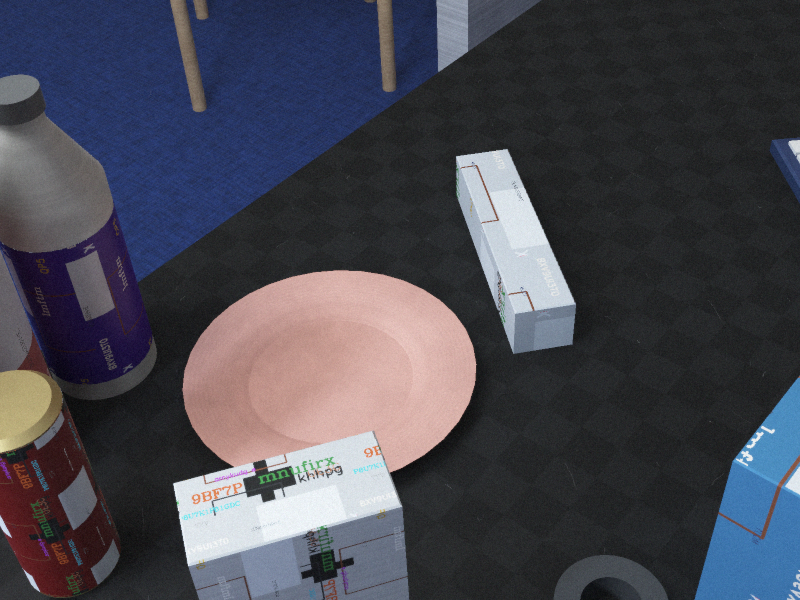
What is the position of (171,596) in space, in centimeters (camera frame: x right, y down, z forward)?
(-12.5, 16.3, 57.5)

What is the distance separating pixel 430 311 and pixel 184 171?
1.310m

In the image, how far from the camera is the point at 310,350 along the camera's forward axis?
0.702 m

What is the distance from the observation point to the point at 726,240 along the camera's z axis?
77.1cm

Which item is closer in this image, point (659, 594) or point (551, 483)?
point (659, 594)

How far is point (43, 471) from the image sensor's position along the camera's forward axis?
0.506m

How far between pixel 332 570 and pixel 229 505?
51 millimetres

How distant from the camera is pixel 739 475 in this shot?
16.38 inches

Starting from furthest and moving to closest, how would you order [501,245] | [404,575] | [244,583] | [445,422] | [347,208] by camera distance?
1. [347,208]
2. [501,245]
3. [445,422]
4. [404,575]
5. [244,583]

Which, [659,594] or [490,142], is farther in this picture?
[490,142]

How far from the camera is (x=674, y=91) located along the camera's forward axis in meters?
0.919

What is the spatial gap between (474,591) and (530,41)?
59.1 cm

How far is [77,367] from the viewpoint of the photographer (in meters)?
0.663

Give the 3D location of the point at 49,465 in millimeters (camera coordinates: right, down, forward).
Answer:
(-170, 80, 507)

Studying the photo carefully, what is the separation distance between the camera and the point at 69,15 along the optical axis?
7.847 feet

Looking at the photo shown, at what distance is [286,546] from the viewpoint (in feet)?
1.338

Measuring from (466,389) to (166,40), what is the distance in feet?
6.004

